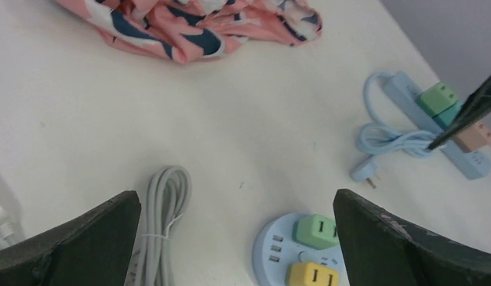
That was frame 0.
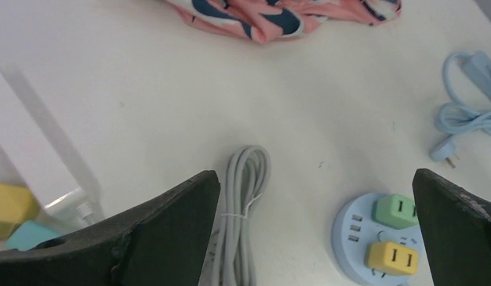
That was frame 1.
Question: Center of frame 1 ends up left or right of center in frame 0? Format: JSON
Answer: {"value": "left"}

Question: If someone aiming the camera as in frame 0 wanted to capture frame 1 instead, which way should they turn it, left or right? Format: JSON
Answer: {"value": "left"}

